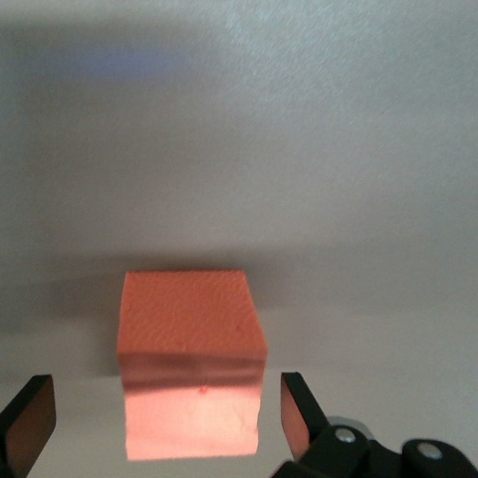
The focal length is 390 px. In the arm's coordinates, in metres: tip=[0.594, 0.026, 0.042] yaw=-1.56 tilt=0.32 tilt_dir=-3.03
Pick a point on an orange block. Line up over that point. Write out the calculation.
Orange block: pixel (189, 364)
Spot straight below the gripper: (168, 380)
Offset right in the image ≈ 0.009 m
Offset up in the image ≈ 0.019 m
Image right, in the arm's axes = (cos(yaw), sin(yaw)) = (cos(-1.56), sin(-1.56)) = (0.011, -1.000)
Image up, in the arm's axes = (-sin(yaw), cos(yaw)) = (1.000, 0.011)
Move = offset right · image right + offset up · image up = 0.009 · (0.011, -1.000) + 0.019 · (1.000, 0.011) = (0.019, -0.009) m
Goal = tip + move = (0.594, 0.026) + (0.019, -0.009) = (0.613, 0.017) m
Length of the move = √(0.019² + (-0.009)²) = 0.021 m
Lined up before moving (within 0.02 m)? 0.021 ≥ 0.02, so no
